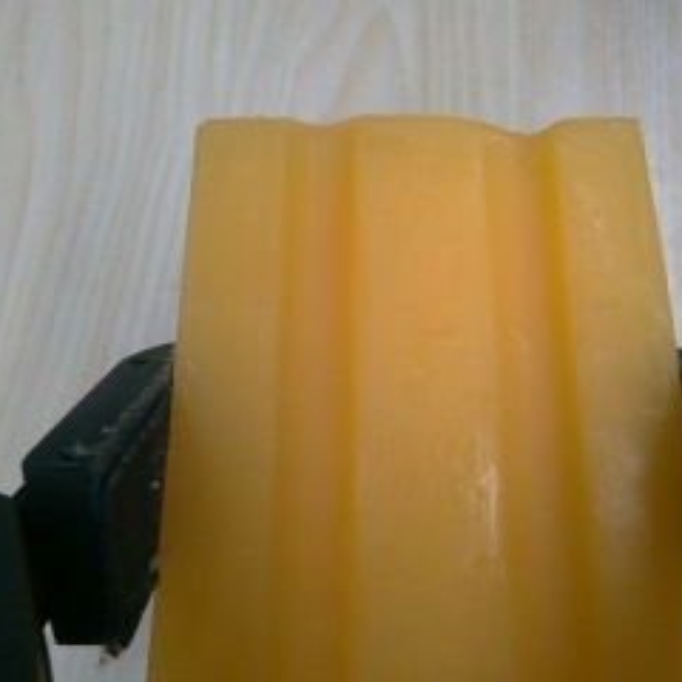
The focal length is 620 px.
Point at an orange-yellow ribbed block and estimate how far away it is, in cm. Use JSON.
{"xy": [430, 498], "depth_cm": 7.6}
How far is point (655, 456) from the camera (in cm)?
7.8
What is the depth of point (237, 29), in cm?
23.2
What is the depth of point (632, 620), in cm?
7.3
